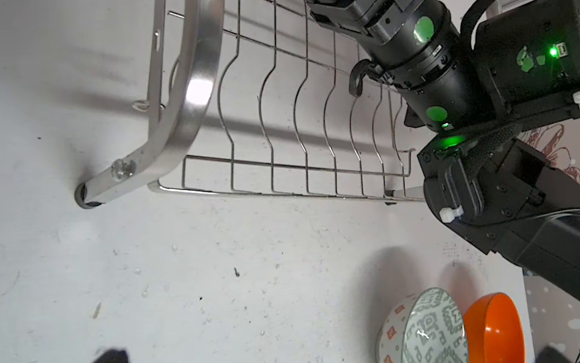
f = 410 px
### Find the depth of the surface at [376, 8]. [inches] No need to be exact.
8

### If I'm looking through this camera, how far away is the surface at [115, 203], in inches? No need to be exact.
11

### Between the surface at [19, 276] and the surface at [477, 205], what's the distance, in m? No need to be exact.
0.27

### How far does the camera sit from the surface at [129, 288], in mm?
283

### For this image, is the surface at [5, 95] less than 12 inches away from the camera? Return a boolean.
true

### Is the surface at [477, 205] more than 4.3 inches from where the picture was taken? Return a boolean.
true

